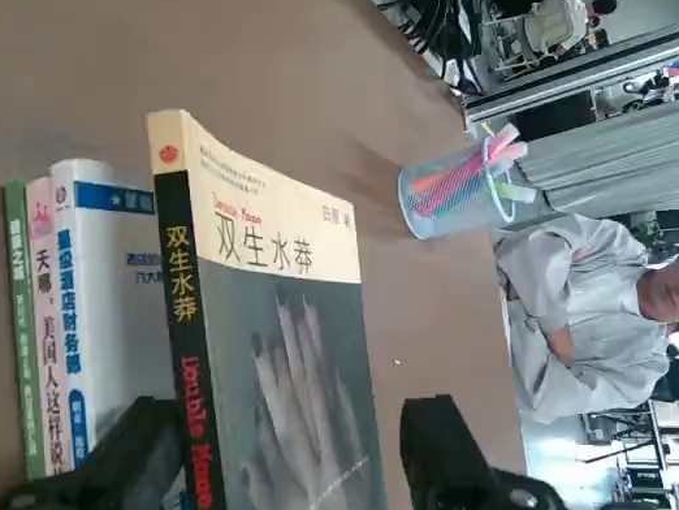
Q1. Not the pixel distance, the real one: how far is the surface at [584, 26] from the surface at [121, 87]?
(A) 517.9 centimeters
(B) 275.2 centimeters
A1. A

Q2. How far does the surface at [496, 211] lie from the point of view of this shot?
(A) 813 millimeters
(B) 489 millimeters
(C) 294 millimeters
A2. B

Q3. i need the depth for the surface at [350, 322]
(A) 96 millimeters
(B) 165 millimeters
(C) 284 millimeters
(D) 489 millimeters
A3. C

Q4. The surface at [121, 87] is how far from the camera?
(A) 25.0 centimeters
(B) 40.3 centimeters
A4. A

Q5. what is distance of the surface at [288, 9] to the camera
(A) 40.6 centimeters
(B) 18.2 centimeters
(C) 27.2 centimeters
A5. A

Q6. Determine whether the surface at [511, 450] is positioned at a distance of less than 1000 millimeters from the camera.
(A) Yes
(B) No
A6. A

